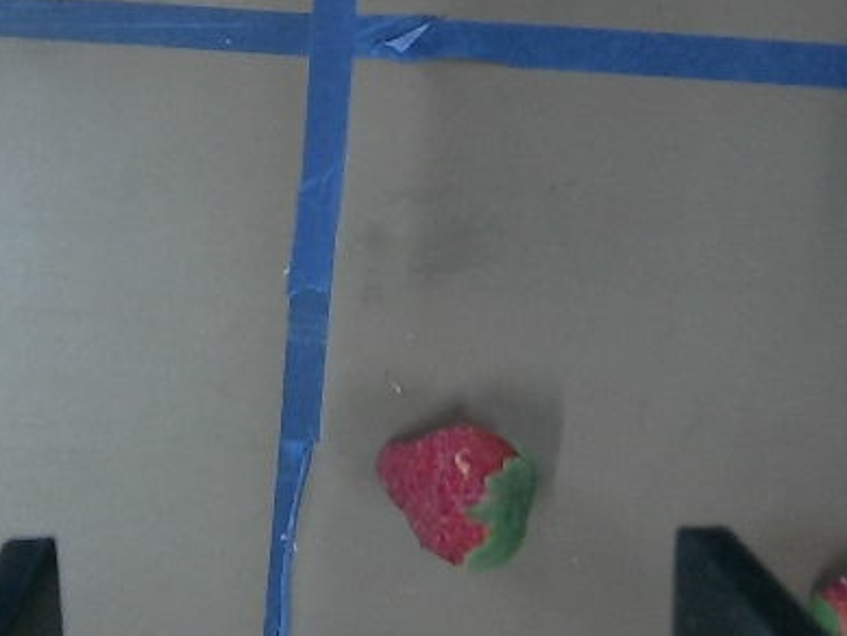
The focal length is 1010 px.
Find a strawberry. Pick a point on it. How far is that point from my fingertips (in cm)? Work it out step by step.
Where the fingertips would meet: at (360, 556), depth ≈ 16.0 cm
Strawberry: at (462, 484), depth ≈ 23.1 cm
Forward = object depth − fingertip depth = 23.1 − 16.0 = 7.1 cm
Right of the fingertips ≈ 2.9 cm
Down from the fingertips ≈ 0.9 cm
Straight-line distance = √(forward² + right² + down²) = √(7.1² + 2.9² + 0.9²) = 7.7 cm
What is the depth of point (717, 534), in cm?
14.0
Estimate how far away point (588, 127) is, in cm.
23.5
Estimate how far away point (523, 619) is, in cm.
26.2
